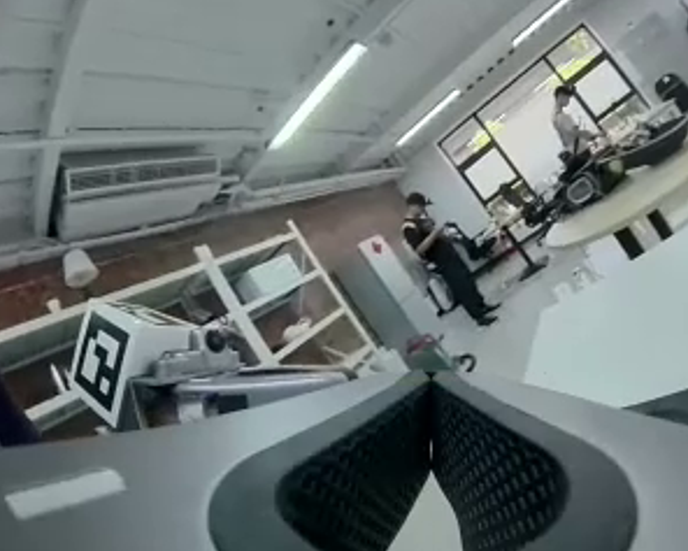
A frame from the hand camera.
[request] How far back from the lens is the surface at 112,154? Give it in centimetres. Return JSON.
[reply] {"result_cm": 235.5}
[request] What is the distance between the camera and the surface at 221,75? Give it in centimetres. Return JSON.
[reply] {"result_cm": 226.0}
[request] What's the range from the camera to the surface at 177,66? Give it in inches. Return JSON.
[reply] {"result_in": 77.5}
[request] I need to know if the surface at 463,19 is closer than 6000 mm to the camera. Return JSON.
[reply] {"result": true}
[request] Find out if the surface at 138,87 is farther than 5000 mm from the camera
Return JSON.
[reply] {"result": false}
